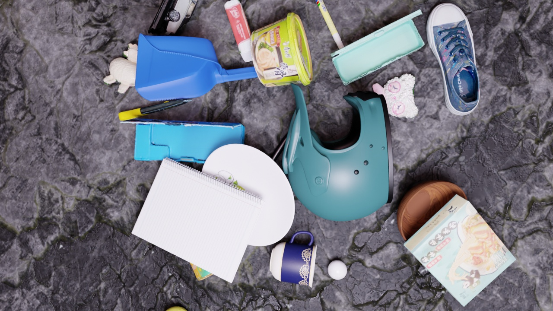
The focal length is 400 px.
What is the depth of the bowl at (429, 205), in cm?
80.2
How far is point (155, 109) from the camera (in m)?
0.89
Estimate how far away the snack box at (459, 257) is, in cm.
78.0
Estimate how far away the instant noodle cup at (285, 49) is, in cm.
81.3
